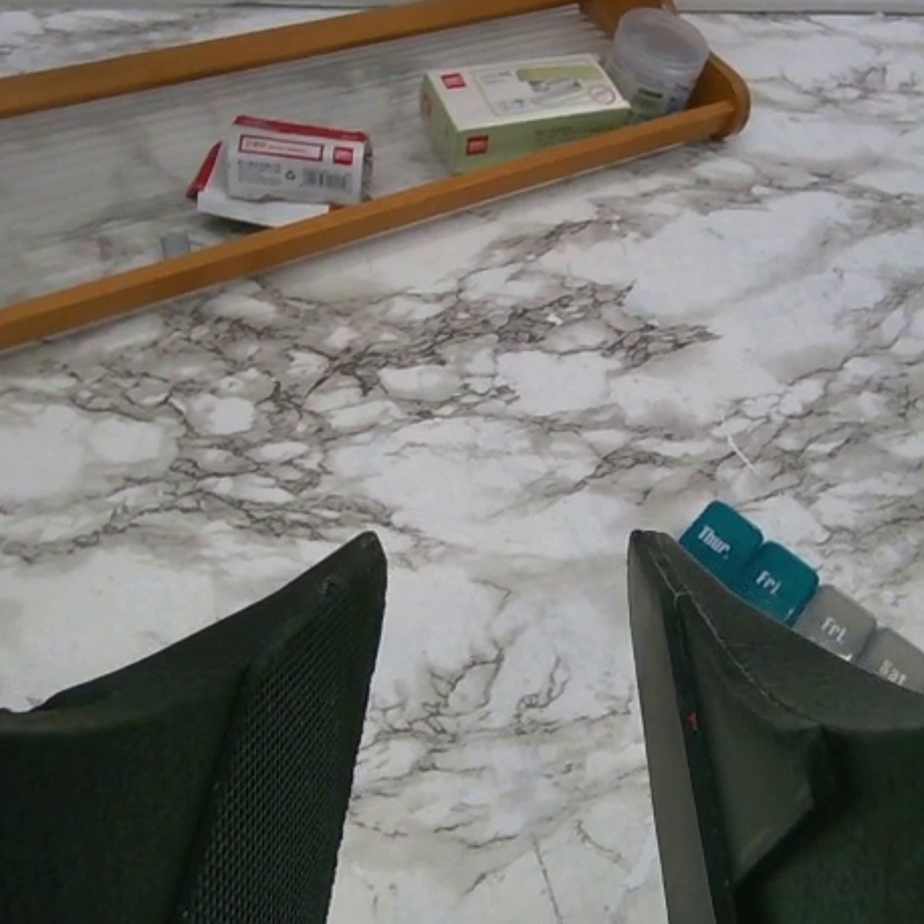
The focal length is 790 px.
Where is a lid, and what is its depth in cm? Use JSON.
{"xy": [652, 35], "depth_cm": 49.1}
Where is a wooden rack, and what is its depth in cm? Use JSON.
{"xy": [178, 277], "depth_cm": 37.4}
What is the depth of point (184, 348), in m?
0.38
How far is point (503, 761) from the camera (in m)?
0.30
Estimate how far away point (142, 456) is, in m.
0.35
